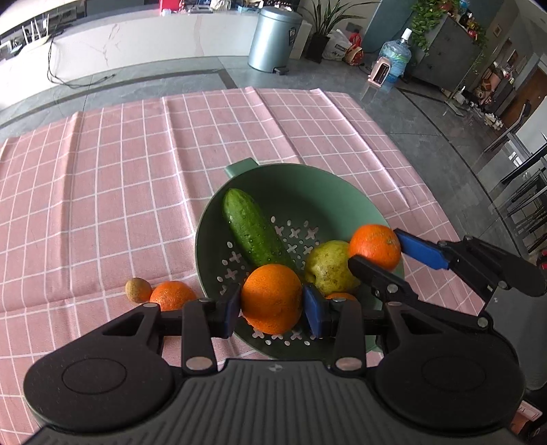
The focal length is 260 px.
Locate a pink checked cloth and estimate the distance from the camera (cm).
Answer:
(119, 171), 28.8 cm

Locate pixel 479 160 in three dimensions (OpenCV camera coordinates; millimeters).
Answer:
(1860, -621, 1703)

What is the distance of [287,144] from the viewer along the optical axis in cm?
38.3

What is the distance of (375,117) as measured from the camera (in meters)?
1.367

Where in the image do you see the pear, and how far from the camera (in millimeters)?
(328,267), 233 millimeters

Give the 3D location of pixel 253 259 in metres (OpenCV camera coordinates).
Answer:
(-0.019, 0.026, 0.217)

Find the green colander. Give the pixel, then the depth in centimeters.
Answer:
(307, 185), 27.2 centimeters

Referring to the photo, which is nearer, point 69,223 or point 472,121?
point 69,223

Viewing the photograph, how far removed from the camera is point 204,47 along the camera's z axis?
120.6 centimetres

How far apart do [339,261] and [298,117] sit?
12.35 inches

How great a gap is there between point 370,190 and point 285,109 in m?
0.218

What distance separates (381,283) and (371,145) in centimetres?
38.6

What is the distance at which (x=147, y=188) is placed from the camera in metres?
0.286

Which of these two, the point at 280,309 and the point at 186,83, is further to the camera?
the point at 186,83

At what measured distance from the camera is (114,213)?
25.9cm

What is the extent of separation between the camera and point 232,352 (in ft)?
0.731

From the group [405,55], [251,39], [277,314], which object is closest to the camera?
[277,314]

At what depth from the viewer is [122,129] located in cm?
32.4

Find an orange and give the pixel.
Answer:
[271, 298]

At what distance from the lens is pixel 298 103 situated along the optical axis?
46.8cm

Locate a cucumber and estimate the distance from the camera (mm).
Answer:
(253,229), 212 mm

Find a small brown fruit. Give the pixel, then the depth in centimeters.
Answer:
(137,290), 20.9 centimeters

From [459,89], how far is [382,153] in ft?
11.584
